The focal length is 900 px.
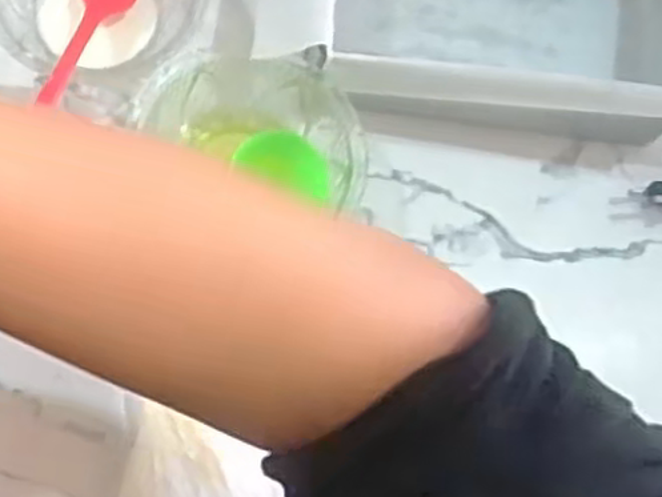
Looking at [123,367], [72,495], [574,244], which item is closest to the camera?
[123,367]

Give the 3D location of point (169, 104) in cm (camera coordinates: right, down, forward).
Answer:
(-8.6, -7.6, 47.0)

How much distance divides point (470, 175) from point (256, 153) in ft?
0.434

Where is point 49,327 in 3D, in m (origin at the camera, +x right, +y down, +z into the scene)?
(-0.065, 0.018, 0.202)

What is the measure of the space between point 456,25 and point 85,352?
40.2 centimetres

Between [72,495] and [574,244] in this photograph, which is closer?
[72,495]

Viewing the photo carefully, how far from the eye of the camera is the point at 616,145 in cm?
54.7

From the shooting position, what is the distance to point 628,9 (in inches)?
22.49

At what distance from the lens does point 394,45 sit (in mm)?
541

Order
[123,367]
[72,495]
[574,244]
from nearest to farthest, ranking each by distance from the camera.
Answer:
[123,367] < [72,495] < [574,244]

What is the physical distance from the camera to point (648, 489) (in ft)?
0.641

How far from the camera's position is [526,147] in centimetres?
54.4

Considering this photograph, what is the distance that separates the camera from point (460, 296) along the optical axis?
0.232 m

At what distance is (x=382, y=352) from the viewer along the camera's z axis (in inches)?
8.41

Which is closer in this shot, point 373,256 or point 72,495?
point 373,256

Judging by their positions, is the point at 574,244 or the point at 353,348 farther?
the point at 574,244

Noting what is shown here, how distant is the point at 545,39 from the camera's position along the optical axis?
1.823 feet

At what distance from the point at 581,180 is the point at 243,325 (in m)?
0.378

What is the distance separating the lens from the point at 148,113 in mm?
461

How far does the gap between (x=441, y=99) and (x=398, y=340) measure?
0.295m

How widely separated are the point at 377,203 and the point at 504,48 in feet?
0.393

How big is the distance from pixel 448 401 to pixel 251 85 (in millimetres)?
329

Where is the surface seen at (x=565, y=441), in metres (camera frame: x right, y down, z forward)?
(0.046, 0.039, 0.201)
